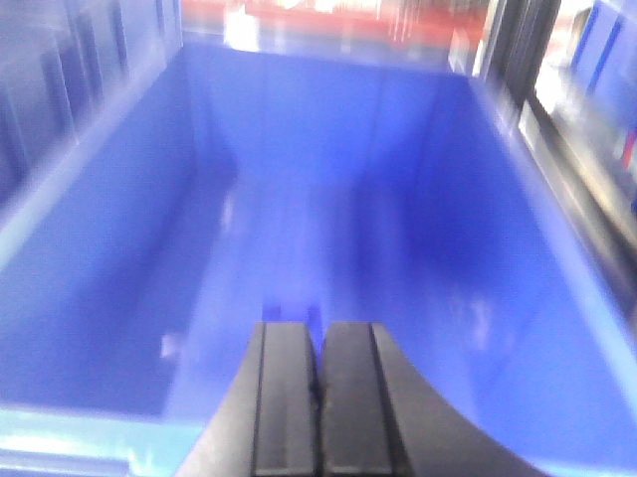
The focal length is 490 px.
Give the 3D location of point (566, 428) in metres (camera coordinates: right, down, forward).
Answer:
(0.143, 0.120, 0.292)

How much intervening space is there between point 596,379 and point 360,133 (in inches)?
15.74

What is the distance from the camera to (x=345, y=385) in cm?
9.0

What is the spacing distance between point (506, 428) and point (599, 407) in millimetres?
113

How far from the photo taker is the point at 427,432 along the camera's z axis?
0.242 ft

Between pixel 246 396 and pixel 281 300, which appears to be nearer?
pixel 246 396

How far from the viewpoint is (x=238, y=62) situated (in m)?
0.57

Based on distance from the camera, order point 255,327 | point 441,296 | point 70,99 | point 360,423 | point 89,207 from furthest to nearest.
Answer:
point 70,99 → point 441,296 → point 89,207 → point 255,327 → point 360,423

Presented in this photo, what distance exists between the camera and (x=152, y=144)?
1.563 feet

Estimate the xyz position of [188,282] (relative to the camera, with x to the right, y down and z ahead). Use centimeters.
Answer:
(-12.9, 6.0, 49.1)

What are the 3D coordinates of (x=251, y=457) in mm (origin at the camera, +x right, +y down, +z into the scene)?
(-10, 34, 73)

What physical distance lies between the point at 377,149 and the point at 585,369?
38.5 centimetres

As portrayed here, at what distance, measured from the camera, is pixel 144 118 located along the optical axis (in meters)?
0.45

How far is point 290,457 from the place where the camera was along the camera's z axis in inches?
2.86

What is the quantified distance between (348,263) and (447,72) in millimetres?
244

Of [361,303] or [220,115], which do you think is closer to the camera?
[361,303]

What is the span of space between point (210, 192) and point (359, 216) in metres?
0.18

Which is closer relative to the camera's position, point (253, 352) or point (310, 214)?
point (253, 352)

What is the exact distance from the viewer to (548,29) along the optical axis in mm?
834

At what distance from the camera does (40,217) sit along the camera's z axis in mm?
303

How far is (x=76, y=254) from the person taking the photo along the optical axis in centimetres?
34.5

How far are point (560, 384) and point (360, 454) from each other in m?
0.28

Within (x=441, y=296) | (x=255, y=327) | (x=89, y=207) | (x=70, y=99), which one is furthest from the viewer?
(x=70, y=99)
